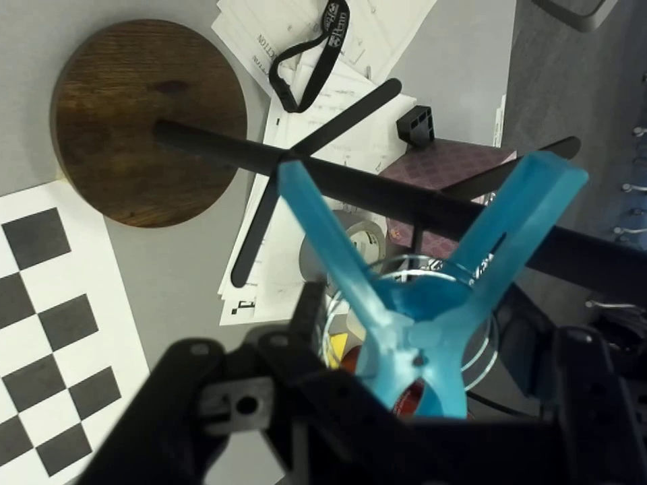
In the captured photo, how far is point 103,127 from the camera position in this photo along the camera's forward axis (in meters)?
0.37

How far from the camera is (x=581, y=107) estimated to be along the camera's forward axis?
2.92m

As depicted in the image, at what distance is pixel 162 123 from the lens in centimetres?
39.6

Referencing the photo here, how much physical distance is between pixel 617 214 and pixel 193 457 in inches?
181.83

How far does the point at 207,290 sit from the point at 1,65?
0.859ft

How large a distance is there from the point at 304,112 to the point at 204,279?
201 mm

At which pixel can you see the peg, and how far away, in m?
(405,337), 0.149 m

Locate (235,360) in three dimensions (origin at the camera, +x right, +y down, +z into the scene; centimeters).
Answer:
(-2.1, 2.7, 11.5)

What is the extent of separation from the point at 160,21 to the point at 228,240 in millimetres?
211

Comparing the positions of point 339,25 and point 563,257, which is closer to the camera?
point 563,257

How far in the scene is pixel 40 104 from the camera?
35.0cm

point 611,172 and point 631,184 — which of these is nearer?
point 611,172

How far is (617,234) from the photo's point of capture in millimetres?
4219

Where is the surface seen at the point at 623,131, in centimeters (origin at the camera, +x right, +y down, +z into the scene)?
(207.6, -77.5, 350.1)

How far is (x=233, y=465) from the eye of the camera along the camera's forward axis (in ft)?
1.99

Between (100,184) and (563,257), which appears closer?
(563,257)

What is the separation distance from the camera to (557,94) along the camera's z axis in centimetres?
265.2

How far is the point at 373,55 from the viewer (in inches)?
22.26
